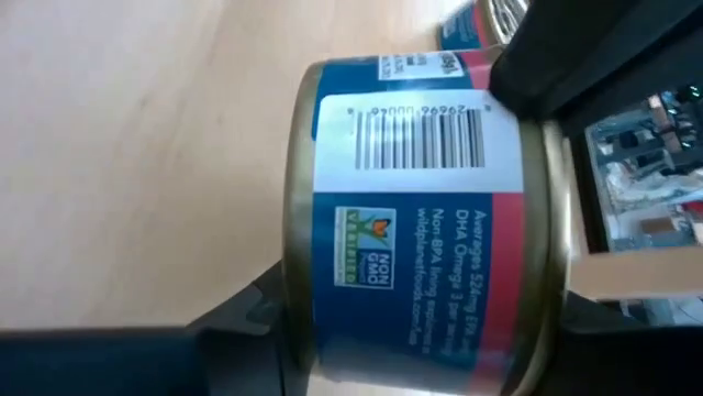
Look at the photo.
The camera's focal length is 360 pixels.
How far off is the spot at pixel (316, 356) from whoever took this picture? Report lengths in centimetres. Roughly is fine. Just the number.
7
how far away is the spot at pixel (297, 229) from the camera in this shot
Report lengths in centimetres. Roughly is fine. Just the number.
6
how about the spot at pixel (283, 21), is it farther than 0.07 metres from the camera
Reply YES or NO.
YES.
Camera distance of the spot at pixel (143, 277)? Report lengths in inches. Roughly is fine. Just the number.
4
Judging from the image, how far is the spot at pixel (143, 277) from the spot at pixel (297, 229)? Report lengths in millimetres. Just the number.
68
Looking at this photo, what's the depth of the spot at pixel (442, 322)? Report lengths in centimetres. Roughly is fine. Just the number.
6
